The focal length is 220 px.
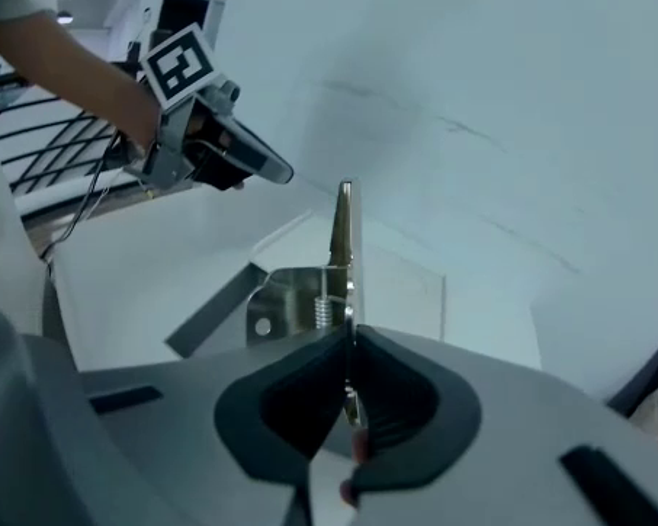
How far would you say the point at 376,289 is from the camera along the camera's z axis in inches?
10.74

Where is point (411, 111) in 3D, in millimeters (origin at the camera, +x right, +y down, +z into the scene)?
(180, -332, 387)

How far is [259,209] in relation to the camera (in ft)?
1.52

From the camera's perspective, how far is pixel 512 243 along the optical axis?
39.7 cm

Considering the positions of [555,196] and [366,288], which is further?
[555,196]

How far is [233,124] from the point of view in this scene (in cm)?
18.3

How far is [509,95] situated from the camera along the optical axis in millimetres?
263

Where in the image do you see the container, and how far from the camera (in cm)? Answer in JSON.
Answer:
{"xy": [398, 295], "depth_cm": 27.2}

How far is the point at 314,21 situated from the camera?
37.9cm

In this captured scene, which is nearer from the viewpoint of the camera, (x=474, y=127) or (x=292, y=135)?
(x=474, y=127)

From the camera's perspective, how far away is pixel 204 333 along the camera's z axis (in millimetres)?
234

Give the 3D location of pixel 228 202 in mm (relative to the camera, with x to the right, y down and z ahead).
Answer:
(-222, -125, 452)

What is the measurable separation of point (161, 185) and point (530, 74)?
629mm

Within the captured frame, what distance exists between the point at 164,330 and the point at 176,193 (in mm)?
322

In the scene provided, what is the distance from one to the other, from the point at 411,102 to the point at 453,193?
23.0 centimetres

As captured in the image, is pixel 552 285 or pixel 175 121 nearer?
pixel 175 121

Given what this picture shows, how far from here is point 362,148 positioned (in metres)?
0.49

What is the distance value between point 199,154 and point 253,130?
577 mm
